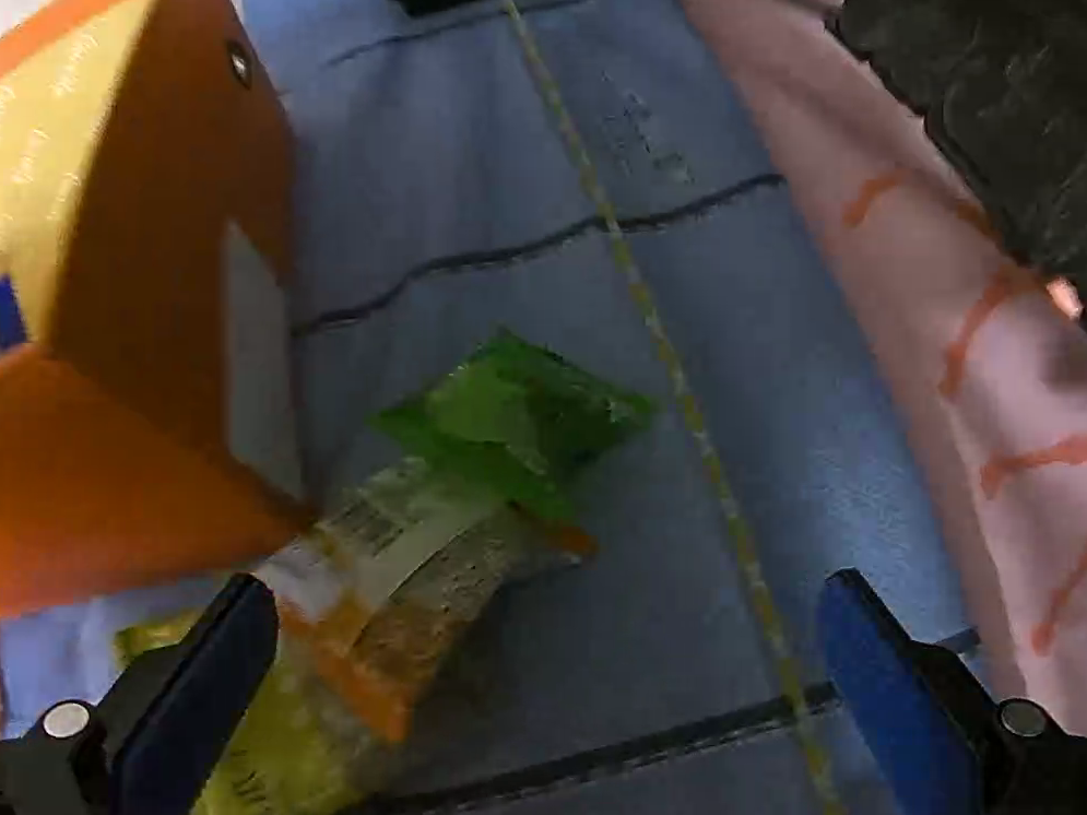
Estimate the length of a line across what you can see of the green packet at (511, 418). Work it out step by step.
Real size ≈ 4.6 cm
Opposite edges: (474, 493), (547, 348)
Apparent size = √((547 − 474)² + (493 − 348)²) = 162 px
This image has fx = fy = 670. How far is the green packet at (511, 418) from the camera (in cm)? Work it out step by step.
Distance = focal length × real size ÷ apparent size = 670 × 4.6 ÷ 162 = 19.0 cm
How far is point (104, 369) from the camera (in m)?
0.106
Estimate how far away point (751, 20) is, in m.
0.264
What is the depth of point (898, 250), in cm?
20.8
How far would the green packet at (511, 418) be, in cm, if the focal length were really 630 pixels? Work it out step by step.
Distance = focal length × real size ÷ apparent size = 630 × 4.6 ÷ 162 = 17.9 cm
